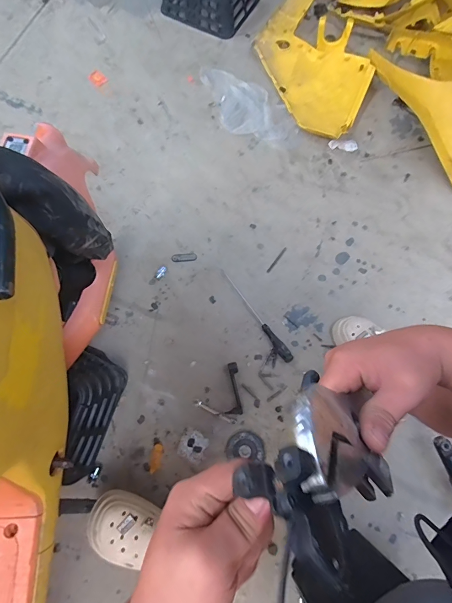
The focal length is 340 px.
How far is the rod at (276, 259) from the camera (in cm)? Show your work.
Opposite edges: (286, 247), (267, 273)
True span across the view: about 9.1 cm
Apparent span = sqrt((286 - 267)^2 + (273 - 247)^2) = 32 px
Depth = focal length * true span / apparent span = 340 * 9.1 / 32 = 96.7 cm
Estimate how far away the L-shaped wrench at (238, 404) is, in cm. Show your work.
Opposite edges: (235, 362), (233, 415)
True span across the view: about 13.1 cm
Apparent span = sqrt((235 - 233)^2 + (415 - 362)^2) = 53 px
Depth = focal length * true span / apparent span = 340 * 13.1 / 53 = 84.0 cm
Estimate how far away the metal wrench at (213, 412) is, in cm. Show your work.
Opposite edges: (194, 402), (236, 422)
True span across the view: about 11.4 cm
Apparent span = sqrt((236 - 194)^2 + (422 - 402)^2) = 47 px
Depth = focal length * true span / apparent span = 340 * 11.4 / 47 = 82.5 cm
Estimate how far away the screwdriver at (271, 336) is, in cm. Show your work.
Opposite edges: (221, 272), (293, 359)
True span across the view: about 30.1 cm
Apparent span = sqrt((293 - 221)^2 + (359 - 272)^2) = 113 px
Depth = focal length * true span / apparent span = 340 * 30.1 / 113 = 90.6 cm
